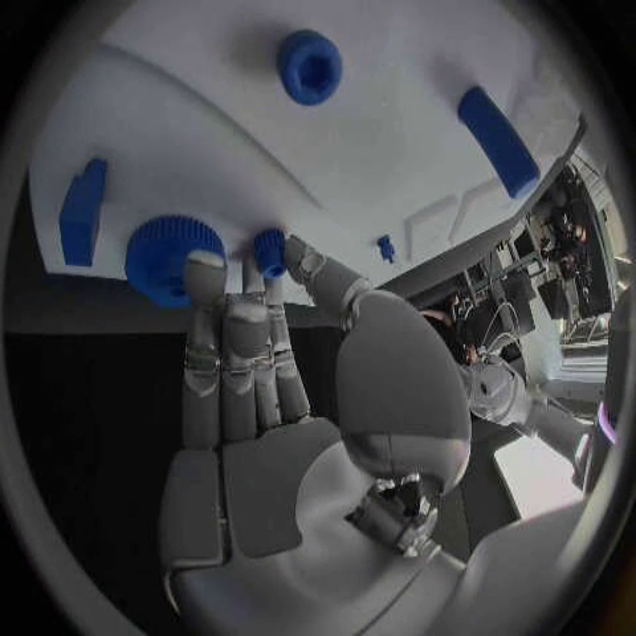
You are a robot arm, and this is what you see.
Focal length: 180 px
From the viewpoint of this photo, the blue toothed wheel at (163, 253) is 7.0 centimeters away.
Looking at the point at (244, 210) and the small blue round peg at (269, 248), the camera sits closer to the point at (244, 210).
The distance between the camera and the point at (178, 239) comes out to 6.8 centimeters.
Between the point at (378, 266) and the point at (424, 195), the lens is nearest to the point at (424, 195).
